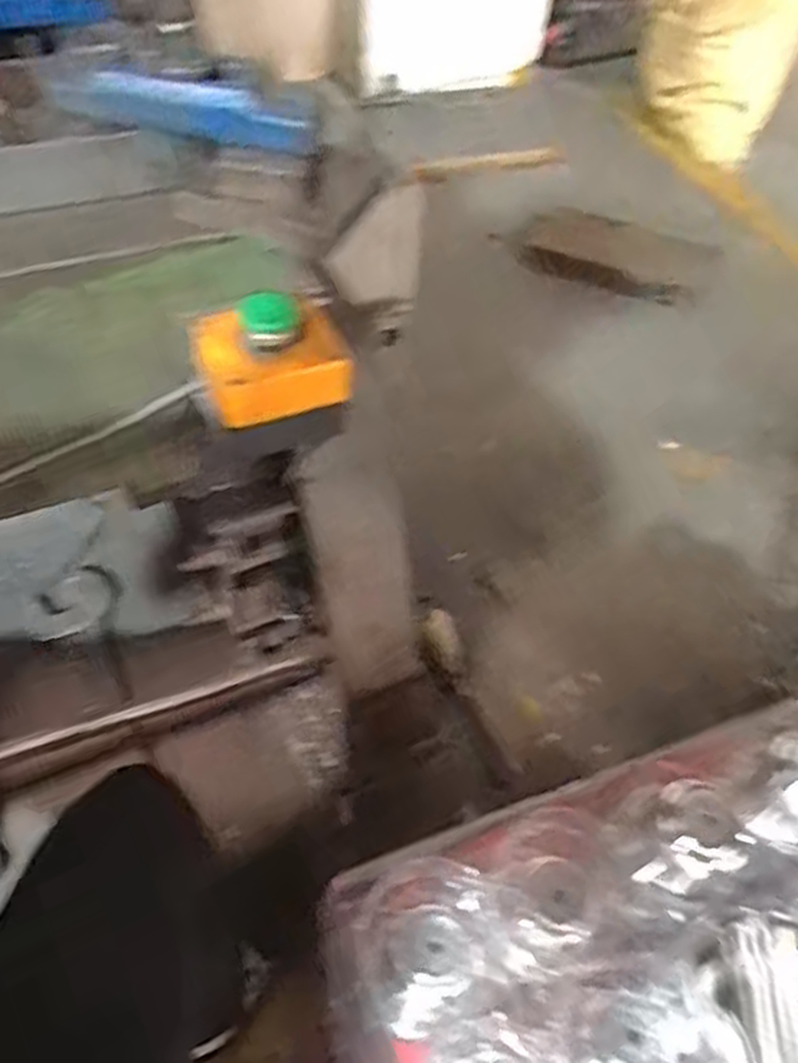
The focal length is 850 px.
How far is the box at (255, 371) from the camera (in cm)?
52.2
